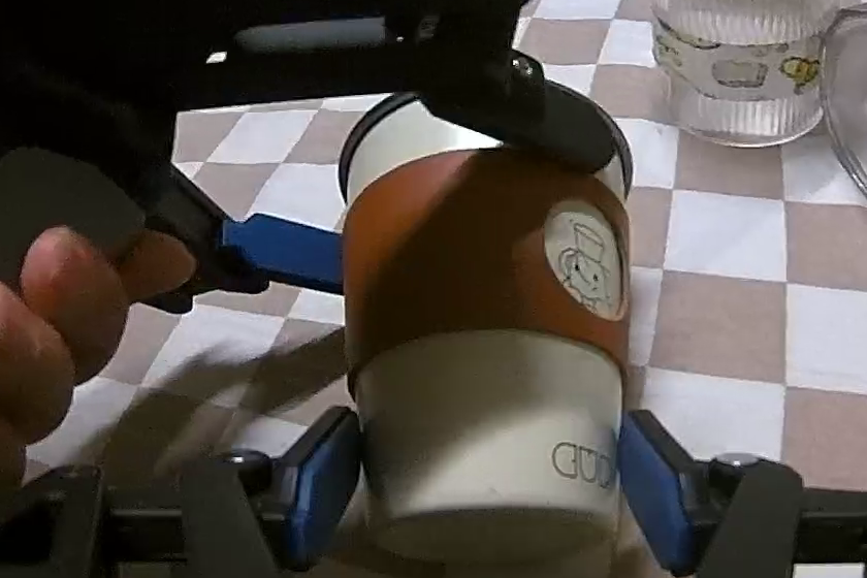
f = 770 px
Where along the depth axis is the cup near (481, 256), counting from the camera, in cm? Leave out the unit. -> 14.0
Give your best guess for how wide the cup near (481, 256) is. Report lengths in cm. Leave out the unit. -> 5.5
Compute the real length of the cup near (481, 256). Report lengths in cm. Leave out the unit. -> 8.3
